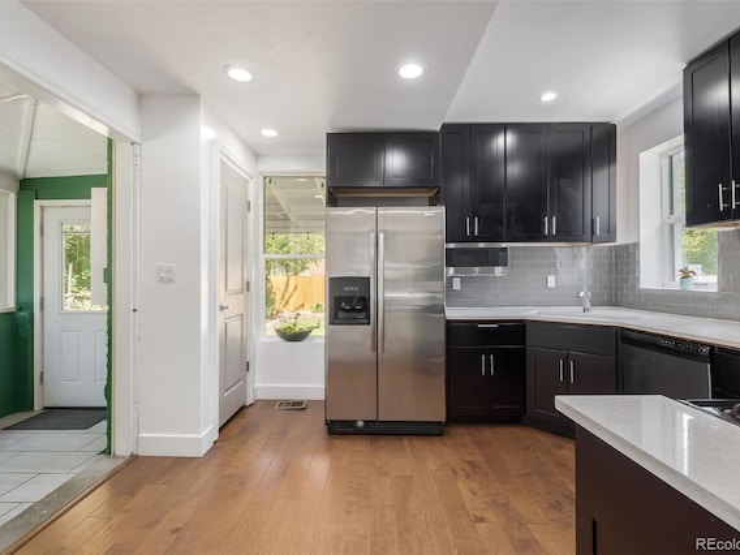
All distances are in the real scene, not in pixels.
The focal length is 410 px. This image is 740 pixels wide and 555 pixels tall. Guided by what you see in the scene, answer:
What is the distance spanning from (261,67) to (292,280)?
7.31ft

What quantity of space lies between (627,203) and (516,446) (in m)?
2.30

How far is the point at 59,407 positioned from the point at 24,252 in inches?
59.6

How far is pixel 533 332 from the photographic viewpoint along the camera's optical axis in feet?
10.8

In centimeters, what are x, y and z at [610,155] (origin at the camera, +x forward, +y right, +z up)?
(356, 209, 106)

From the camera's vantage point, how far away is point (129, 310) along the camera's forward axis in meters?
2.70

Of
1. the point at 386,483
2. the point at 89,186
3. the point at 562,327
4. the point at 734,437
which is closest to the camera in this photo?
the point at 734,437

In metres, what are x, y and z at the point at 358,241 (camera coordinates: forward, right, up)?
(3.22, -0.09, 0.28)

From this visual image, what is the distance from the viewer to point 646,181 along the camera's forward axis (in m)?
3.43

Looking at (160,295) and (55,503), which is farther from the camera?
(160,295)

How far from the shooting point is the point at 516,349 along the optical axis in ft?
11.0

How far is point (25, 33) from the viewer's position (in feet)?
6.06

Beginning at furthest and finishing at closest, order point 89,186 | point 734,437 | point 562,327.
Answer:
point 89,186
point 562,327
point 734,437

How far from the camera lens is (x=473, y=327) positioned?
335 centimetres

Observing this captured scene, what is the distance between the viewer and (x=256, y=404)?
12.7 ft

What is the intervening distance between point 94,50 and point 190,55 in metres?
0.52

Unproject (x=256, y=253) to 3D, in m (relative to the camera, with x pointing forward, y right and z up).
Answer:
(4.06, -1.15, 0.24)

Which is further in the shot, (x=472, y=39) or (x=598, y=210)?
(x=598, y=210)

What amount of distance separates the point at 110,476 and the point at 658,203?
4500 millimetres

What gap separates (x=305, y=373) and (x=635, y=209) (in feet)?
10.9

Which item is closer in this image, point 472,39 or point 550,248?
point 472,39

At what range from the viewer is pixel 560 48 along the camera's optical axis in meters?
2.34

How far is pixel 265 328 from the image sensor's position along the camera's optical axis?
4.14 m
